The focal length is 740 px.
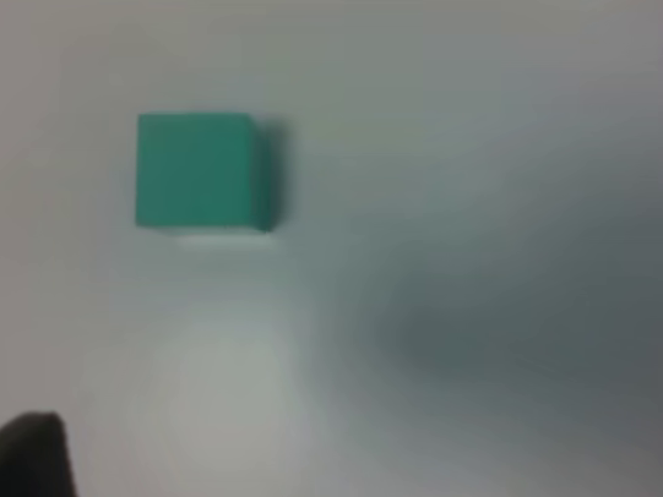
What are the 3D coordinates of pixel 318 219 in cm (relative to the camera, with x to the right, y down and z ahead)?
(-0.5, -1.1, 29.2)

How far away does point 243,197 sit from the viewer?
0.840ft

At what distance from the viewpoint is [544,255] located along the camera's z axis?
0.931 ft

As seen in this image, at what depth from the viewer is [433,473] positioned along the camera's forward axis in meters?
0.277

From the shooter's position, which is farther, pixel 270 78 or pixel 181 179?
pixel 270 78

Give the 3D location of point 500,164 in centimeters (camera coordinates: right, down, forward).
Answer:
(6.6, -3.3, 29.0)

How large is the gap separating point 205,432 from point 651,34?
23.2 cm

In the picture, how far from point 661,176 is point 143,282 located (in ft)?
0.668

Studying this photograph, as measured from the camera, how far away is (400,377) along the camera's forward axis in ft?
0.925

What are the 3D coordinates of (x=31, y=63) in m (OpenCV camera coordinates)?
(-0.122, -0.076, 0.310)

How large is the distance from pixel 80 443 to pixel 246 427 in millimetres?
64

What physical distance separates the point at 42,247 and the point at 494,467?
0.634ft

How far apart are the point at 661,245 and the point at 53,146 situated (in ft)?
0.788

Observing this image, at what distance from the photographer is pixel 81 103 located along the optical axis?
30.7 centimetres

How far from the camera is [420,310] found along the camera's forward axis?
0.934 ft

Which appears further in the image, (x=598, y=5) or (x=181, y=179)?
(x=598, y=5)

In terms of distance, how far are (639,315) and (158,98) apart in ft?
0.673

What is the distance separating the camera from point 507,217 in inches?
11.30

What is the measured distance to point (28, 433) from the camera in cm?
10.8

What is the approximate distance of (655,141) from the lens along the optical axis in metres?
0.287
